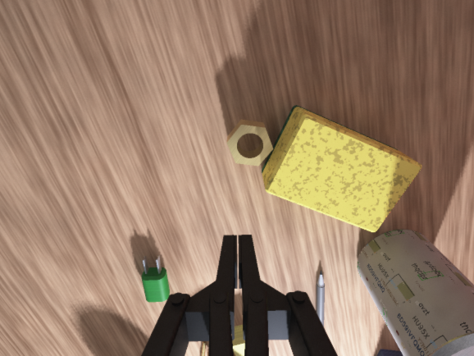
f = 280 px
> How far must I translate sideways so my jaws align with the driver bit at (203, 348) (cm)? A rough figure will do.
For the driver bit at (203, 348): 4 cm to the left.
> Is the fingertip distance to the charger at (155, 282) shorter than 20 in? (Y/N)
Y
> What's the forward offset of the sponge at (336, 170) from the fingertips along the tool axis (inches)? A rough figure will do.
3 in forward.
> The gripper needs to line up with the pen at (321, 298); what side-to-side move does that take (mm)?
It comes to 87 mm to the right.
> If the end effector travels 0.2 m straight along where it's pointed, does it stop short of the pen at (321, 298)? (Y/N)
N
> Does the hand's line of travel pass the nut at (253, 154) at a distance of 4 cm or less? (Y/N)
Y
